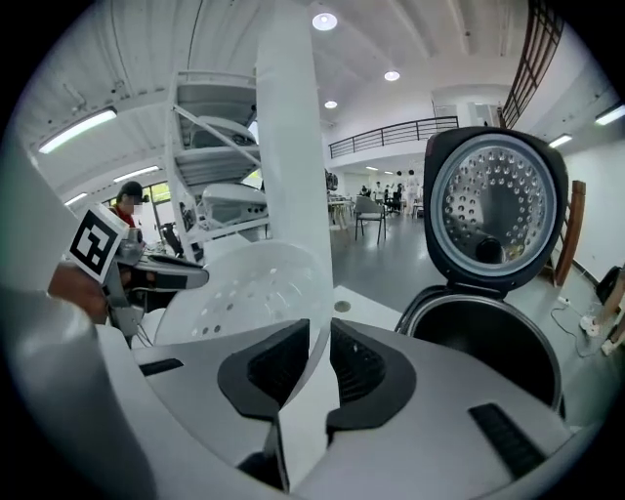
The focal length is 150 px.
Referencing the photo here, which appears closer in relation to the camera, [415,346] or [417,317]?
[415,346]

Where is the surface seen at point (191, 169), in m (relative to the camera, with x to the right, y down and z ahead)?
(-0.851, -0.525, 0.722)

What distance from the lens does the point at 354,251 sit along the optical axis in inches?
94.16

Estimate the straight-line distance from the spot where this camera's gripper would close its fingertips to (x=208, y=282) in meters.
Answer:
0.150

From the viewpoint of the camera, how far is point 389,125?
163.98 inches

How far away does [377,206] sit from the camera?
2.211 m

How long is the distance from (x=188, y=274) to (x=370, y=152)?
6.559 metres

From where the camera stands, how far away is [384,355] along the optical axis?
5.8cm

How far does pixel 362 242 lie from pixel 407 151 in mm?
4219

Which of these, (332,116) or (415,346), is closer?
(415,346)

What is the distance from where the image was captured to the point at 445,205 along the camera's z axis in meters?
0.193

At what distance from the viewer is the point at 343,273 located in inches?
72.75

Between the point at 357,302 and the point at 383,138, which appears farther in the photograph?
the point at 383,138

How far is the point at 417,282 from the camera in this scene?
1452 mm

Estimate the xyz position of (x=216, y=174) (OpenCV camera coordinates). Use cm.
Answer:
(-85.7, -61.3, 99.1)

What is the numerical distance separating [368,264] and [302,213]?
5.096ft

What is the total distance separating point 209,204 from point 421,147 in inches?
235.10

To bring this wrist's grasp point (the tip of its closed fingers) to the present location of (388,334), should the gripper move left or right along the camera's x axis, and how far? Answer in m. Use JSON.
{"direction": "right", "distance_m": 0.048}

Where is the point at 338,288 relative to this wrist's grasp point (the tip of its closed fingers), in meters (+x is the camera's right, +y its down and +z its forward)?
(0.080, 0.109, 0.476)

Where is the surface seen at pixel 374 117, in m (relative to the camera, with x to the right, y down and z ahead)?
(2.045, -4.962, 4.298)

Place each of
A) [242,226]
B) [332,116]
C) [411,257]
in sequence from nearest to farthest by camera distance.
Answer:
[242,226]
[411,257]
[332,116]

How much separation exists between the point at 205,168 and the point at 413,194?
16.536 feet

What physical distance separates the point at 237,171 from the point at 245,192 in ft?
1.851

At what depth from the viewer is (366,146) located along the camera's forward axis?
507.2 cm

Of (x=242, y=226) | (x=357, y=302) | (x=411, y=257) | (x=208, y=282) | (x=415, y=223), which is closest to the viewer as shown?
(x=208, y=282)

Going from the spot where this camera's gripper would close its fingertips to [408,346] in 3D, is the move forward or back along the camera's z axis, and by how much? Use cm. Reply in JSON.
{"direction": "back", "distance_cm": 4.3}

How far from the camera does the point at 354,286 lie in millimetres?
1606
